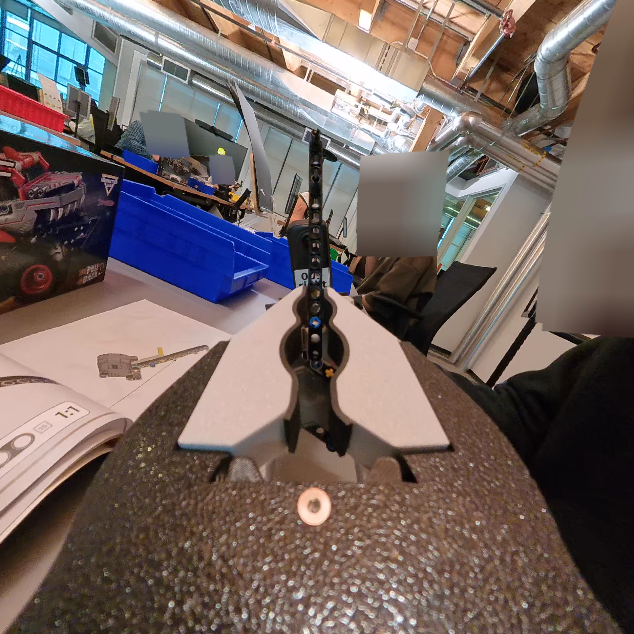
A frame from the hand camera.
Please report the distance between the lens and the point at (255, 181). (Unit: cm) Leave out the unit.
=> 107.9
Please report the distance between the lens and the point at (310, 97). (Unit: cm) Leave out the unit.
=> 492.2
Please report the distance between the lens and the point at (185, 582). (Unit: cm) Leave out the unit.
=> 4.1
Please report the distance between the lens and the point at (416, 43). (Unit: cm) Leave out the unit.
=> 320.3
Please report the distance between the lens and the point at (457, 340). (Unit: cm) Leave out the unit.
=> 408.1
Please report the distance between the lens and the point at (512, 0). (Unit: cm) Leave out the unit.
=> 219.4
